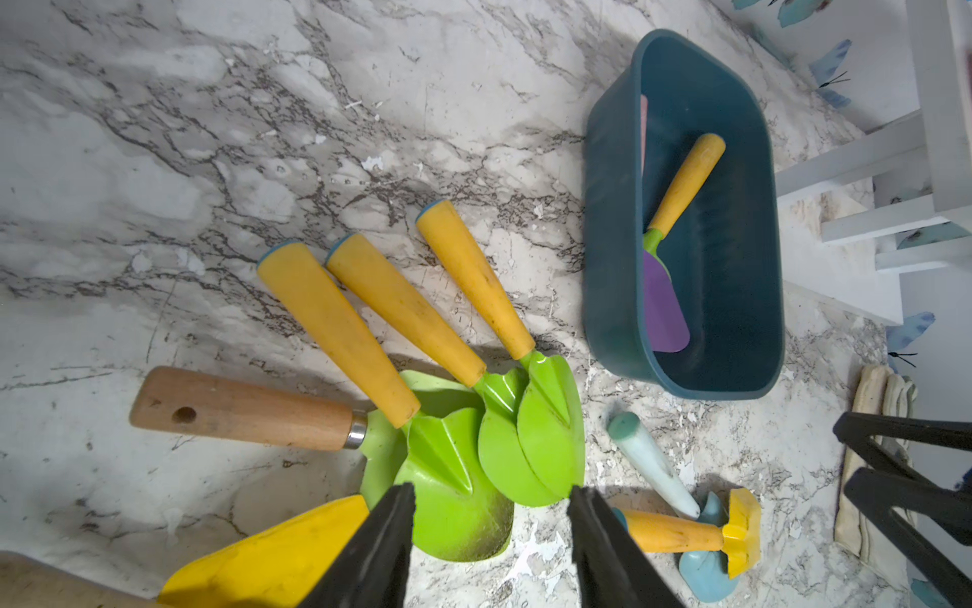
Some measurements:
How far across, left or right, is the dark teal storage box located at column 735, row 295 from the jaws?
0.215 m right, more or less.
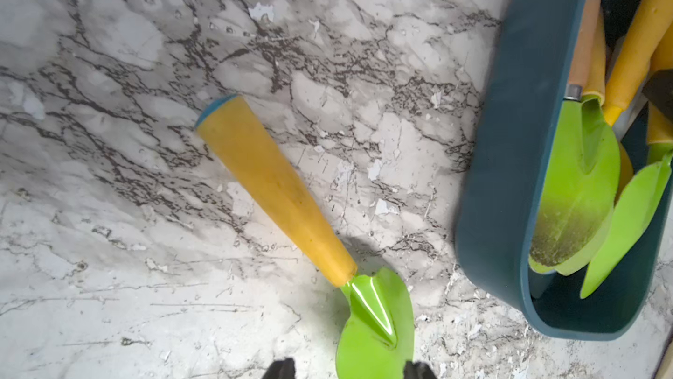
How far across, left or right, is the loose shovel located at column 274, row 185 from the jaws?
0.033 m left, more or less.
